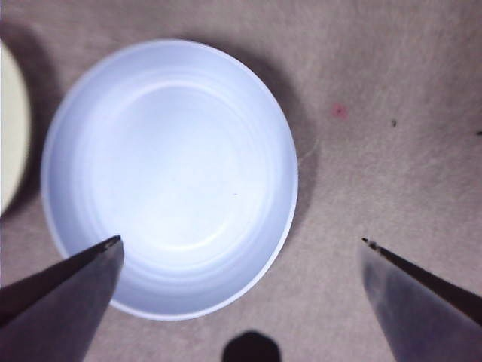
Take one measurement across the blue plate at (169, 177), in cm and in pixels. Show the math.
Physical span ≈ 20.0 cm
Edges: (76, 83), (265, 272)
Apparent span = sqrt((265 - 76)^2 + (272 - 83)^2) = 267 px
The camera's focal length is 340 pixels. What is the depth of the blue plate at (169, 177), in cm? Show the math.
Distance = focal length * physical span / apparent span = 340 * 20.0 / 267 = 25.5 cm
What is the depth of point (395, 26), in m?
0.236
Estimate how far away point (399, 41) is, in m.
0.235
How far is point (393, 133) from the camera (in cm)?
23.7
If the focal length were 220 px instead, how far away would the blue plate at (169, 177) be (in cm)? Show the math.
Distance = focal length * physical span / apparent span = 220 * 20.0 / 267 = 16.5 cm
